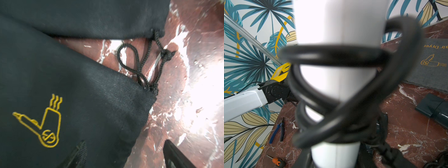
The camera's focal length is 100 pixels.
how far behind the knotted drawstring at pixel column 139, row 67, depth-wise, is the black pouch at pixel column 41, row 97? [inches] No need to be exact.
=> 1
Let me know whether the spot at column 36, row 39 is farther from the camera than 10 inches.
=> Nope.
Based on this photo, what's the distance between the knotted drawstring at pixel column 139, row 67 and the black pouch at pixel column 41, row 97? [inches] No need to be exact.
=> 5
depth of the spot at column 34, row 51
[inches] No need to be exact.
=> 5
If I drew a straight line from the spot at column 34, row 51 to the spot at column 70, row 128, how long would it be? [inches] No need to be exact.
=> 4
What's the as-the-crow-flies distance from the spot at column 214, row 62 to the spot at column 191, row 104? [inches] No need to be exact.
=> 2
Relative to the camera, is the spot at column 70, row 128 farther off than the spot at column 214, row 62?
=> Yep.
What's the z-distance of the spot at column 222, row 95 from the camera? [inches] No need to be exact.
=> 4
